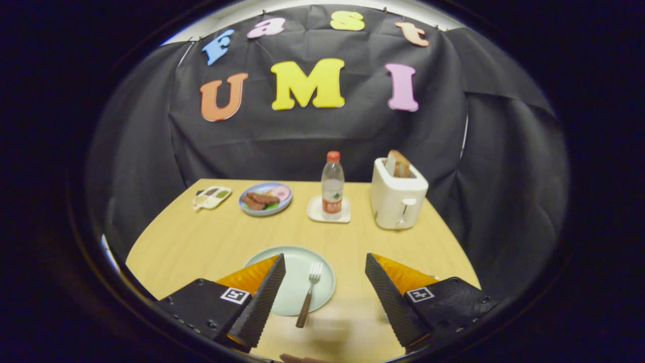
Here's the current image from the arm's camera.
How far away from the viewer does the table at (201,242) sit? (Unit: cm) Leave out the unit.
35.1
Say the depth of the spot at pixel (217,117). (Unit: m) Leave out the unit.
0.667
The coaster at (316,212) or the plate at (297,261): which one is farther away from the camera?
coaster
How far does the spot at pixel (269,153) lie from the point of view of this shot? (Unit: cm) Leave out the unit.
77.6
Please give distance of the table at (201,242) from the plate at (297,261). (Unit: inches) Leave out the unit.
12.4
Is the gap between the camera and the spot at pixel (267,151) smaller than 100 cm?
Yes
